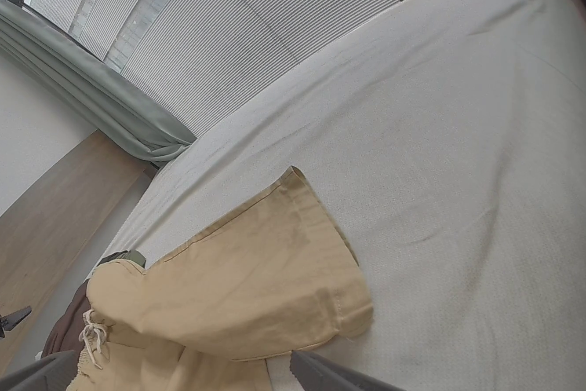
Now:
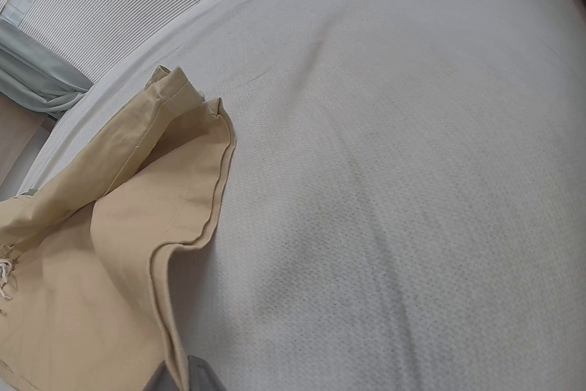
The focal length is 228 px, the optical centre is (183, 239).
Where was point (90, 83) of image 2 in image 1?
[193, 137]
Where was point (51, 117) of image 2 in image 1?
[154, 165]
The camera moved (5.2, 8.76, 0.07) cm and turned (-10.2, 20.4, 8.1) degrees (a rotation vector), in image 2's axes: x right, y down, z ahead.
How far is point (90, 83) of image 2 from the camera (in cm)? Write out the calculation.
Same point in image 1: (193, 137)
Lens distortion: too large to triangulate
Depth by eye ≈ 105.8 cm
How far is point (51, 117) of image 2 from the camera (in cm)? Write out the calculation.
Same point in image 1: (154, 165)
Lens distortion: too large to triangulate
Depth by eye ≈ 113.9 cm
